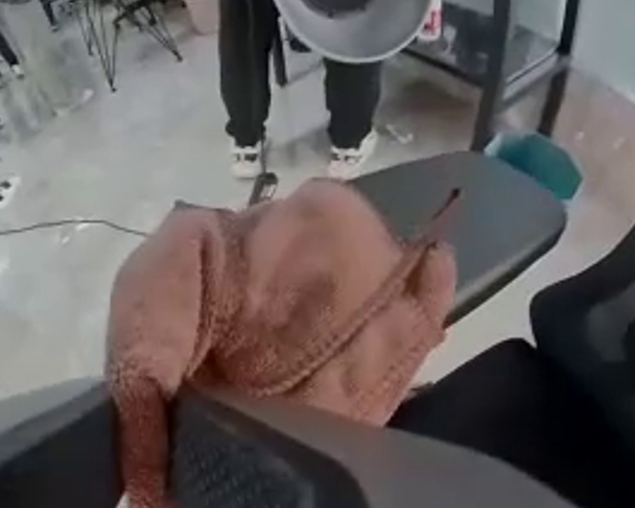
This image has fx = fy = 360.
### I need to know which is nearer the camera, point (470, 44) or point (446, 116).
point (470, 44)

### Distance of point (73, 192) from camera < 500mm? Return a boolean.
false

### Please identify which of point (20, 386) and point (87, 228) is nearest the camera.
point (20, 386)

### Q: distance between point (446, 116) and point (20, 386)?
1771mm

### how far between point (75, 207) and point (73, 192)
104mm

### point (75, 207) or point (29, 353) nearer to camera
point (29, 353)

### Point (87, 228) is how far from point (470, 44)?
1434mm

